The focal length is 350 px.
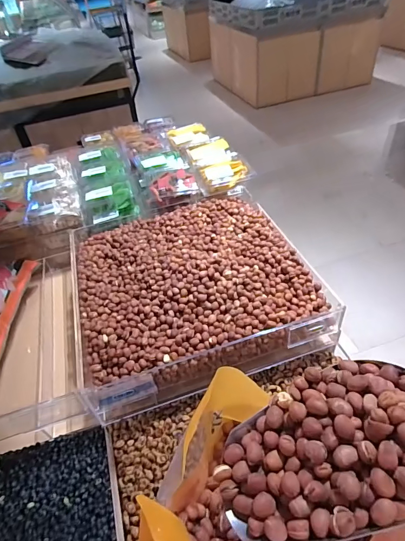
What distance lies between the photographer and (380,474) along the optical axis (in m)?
0.19

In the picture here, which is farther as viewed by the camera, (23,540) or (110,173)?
(110,173)

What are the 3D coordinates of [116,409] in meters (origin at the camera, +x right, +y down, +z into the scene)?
(-0.136, 0.218, 0.549)

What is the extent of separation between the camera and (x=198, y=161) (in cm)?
85.1

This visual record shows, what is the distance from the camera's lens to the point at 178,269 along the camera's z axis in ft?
1.93

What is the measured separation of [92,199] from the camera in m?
0.75

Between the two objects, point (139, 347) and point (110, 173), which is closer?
point (139, 347)

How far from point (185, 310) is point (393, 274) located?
186.1 centimetres

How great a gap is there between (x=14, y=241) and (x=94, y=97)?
2116mm

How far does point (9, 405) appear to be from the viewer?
0.65 metres

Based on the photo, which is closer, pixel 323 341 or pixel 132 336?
pixel 132 336

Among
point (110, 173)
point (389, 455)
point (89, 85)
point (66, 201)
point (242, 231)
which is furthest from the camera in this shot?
point (89, 85)

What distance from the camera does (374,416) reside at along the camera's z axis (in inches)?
8.02

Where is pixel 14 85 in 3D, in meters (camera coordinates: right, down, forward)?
(-1.181, -1.164, 2.190)

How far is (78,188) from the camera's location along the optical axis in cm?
80.1

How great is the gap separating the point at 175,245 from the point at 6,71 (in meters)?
2.31

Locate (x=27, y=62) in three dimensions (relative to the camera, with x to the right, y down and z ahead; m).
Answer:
(-1.119, -1.334, 2.228)

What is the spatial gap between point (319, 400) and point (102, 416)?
40.2cm

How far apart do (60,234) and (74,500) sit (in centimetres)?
54.6

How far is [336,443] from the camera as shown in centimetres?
20.4

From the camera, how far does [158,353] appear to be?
0.51m

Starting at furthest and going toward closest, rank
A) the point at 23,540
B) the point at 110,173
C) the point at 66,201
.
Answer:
1. the point at 110,173
2. the point at 66,201
3. the point at 23,540

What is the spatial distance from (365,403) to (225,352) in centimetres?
30.6
